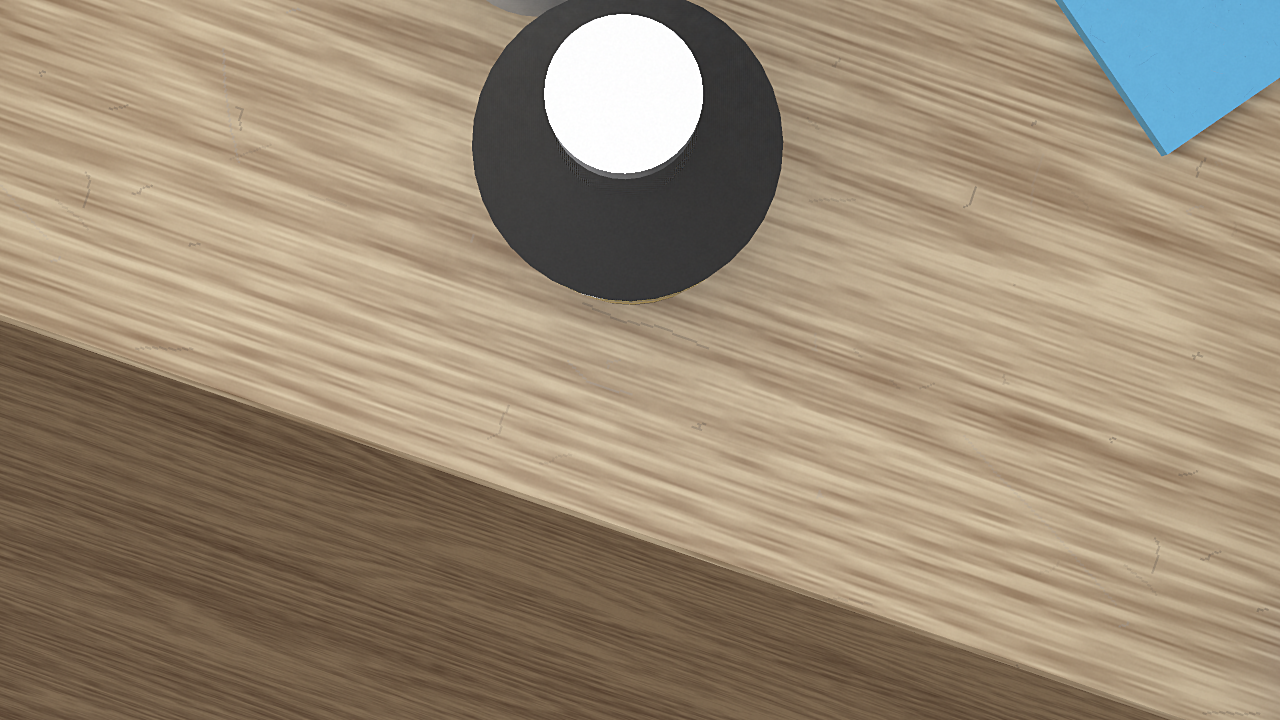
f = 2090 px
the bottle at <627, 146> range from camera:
40 centimeters
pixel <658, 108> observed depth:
39 centimeters
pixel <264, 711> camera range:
162 centimeters
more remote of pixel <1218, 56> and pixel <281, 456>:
pixel <281, 456>
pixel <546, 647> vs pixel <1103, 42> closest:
pixel <1103, 42>
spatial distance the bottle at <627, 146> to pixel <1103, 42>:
34 centimeters
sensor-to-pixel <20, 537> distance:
162 centimeters
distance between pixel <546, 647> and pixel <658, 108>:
125 centimeters
